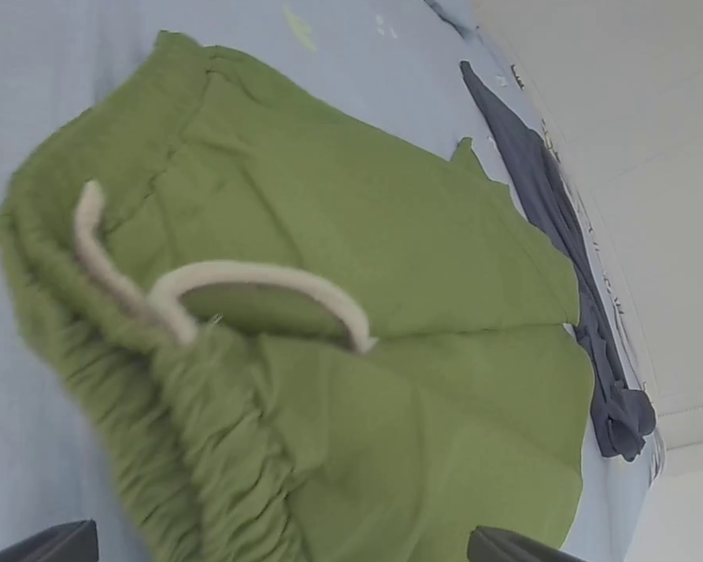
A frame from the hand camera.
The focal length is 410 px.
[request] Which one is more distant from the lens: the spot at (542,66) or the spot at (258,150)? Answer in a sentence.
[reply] The spot at (542,66) is further away.
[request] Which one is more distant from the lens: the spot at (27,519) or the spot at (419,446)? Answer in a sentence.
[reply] The spot at (419,446) is further away.
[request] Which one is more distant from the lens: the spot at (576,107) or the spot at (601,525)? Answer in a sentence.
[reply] The spot at (576,107) is further away.
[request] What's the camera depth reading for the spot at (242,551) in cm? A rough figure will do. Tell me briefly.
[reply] Depth: 8 cm.
